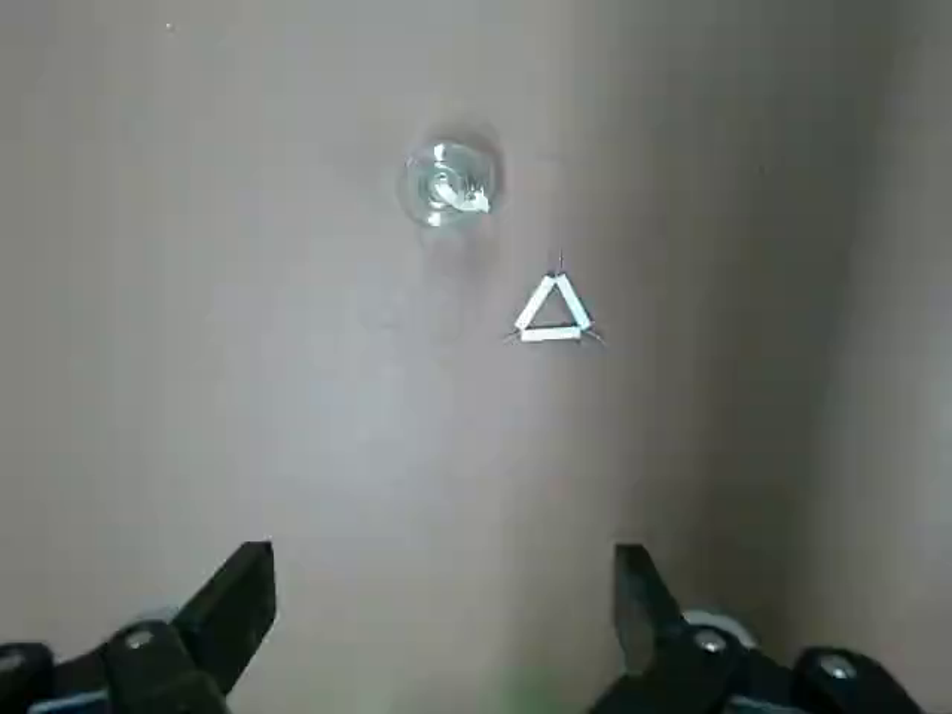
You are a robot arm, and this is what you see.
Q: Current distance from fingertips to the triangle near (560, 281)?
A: About 16.3 in from the triangle near (560, 281).
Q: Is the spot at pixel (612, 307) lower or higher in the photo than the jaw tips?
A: The spot at pixel (612, 307) is higher in the photo.
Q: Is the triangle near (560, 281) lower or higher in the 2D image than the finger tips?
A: In the 2D image, the triangle near (560, 281) appears higher than the finger tips.
